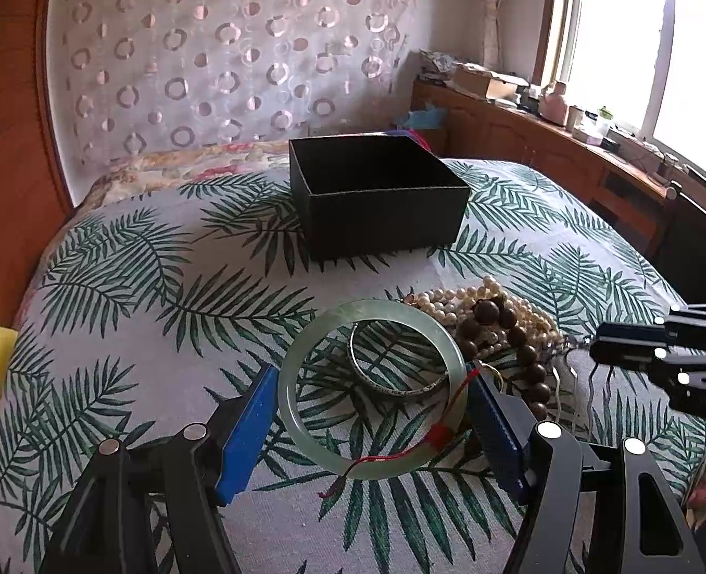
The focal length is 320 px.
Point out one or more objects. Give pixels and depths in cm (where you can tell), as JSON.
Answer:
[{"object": "leaf-print cloth", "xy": [165, 295], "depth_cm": 20.6}, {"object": "open black box", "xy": [383, 217], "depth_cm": 22.6}, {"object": "pale green jade bangle", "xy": [290, 389]}, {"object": "cluttered wooden counter", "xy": [555, 149], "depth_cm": 112.4}]

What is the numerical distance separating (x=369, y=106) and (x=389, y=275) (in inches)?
82.07

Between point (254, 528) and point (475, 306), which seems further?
point (475, 306)

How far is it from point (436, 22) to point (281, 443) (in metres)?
2.504

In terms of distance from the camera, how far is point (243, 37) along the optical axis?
1378 mm

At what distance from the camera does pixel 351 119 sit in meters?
1.964

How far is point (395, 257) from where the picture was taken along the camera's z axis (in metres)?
0.250

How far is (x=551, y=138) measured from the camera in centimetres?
113.0

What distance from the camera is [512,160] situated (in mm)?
1388

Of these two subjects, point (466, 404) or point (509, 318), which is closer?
point (466, 404)

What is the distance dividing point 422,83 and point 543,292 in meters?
2.165

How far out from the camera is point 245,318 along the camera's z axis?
7.74 inches

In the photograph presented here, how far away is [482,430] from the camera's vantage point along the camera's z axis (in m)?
0.088

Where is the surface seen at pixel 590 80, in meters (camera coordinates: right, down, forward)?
(1.378, -1.230, 1.193)

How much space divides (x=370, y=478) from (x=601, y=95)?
2117mm

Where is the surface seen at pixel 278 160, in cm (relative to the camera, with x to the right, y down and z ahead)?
(-28.8, -47.5, 112.9)

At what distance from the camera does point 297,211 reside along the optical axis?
28.5 centimetres
